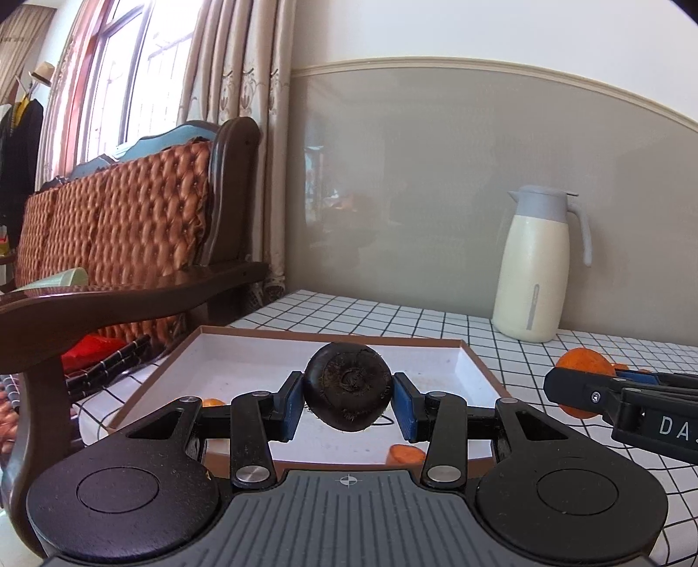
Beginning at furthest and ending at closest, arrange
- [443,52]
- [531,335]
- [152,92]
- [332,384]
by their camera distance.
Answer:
[152,92] → [443,52] → [531,335] → [332,384]

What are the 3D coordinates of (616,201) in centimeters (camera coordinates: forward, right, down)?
(49.5, 56.8, -21.1)

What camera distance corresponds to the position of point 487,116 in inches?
21.86

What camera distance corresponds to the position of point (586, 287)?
560 millimetres

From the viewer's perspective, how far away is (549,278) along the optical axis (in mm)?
470

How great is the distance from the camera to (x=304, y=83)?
66.1 cm

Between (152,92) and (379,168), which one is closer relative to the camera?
(379,168)

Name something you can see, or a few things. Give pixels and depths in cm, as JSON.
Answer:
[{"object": "brown-rimmed white cardboard tray", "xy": [473, 364], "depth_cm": 34.2}]

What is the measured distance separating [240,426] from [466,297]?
2.109 feet

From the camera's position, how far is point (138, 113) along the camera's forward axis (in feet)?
3.318

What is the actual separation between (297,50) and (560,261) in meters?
0.786

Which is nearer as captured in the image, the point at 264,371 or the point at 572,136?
the point at 264,371

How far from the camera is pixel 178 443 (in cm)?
6.6

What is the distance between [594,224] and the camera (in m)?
0.527

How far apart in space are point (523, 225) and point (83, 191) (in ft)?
4.105

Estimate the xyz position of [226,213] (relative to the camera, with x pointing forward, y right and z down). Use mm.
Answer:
(623, -253, -180)

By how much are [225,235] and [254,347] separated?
1.142ft

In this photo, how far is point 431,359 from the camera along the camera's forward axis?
1.258ft
